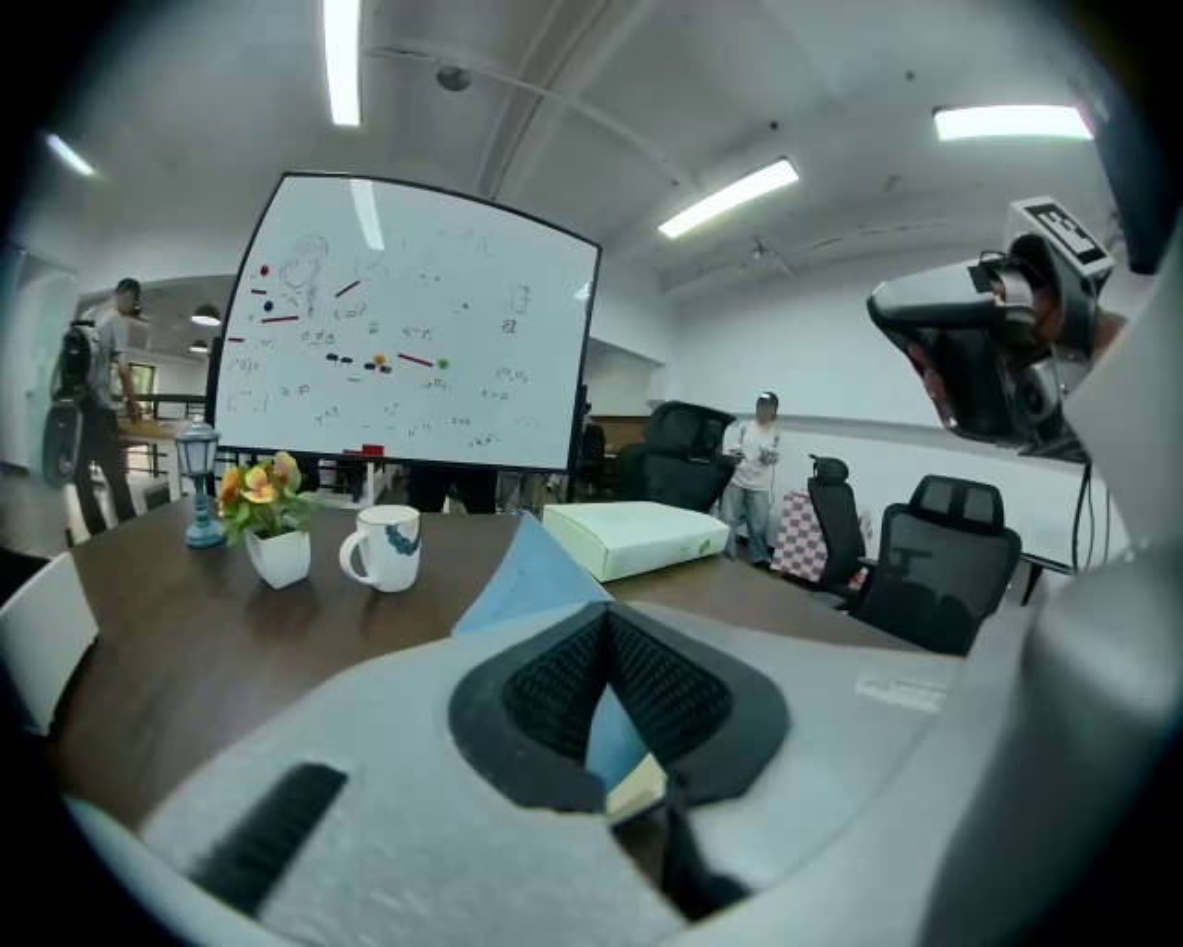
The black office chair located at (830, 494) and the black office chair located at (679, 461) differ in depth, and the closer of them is the black office chair located at (679, 461).
